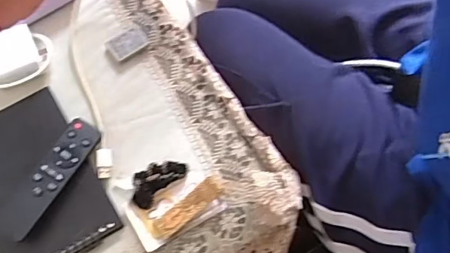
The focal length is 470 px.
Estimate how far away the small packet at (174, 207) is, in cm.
49.6
